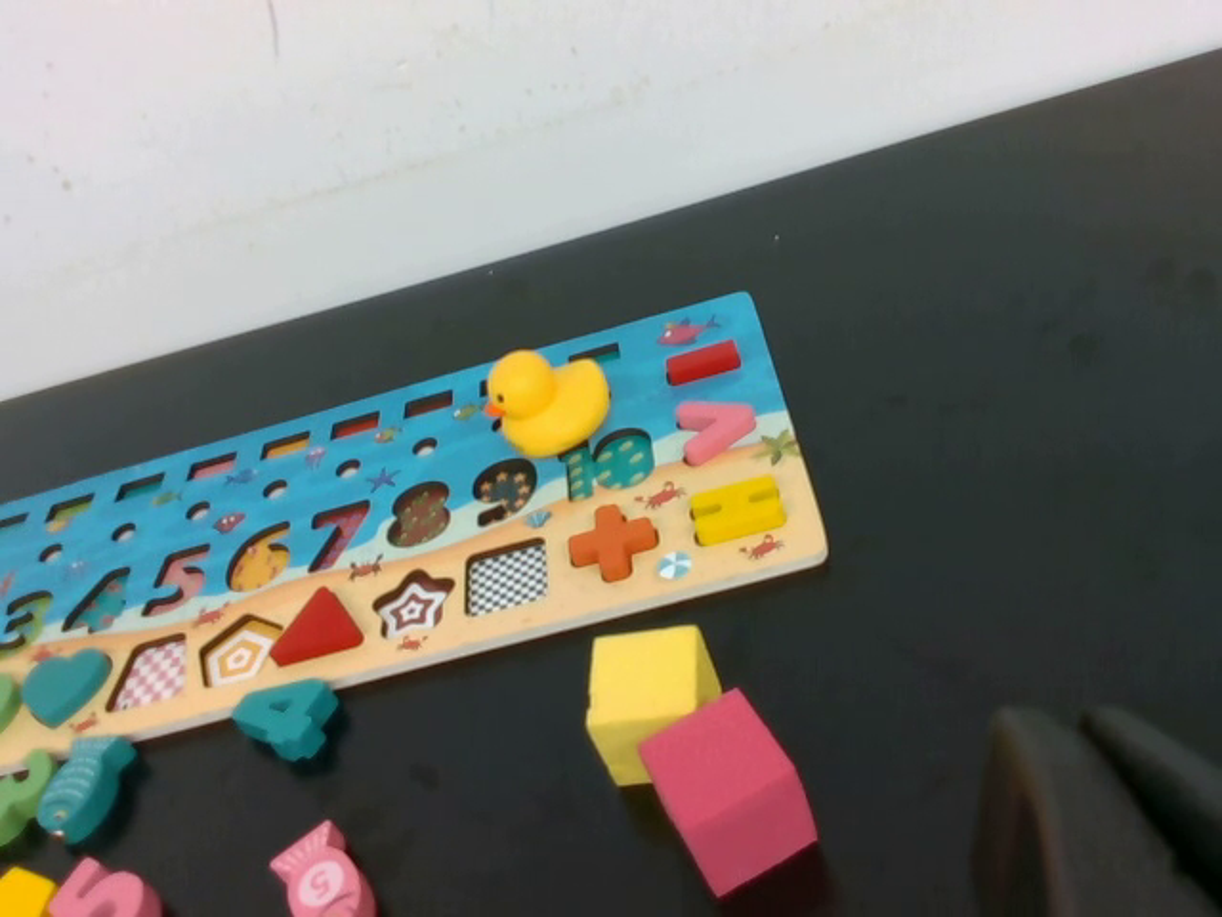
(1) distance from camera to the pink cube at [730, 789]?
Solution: It's roughly 29.0 centimetres from the lens.
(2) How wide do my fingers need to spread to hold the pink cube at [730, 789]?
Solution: About 3.4 centimetres.
